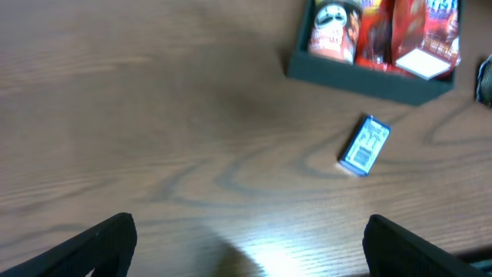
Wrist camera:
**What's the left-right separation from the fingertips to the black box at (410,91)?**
215 millimeters to the right, more or less.

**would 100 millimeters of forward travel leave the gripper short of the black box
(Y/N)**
Y

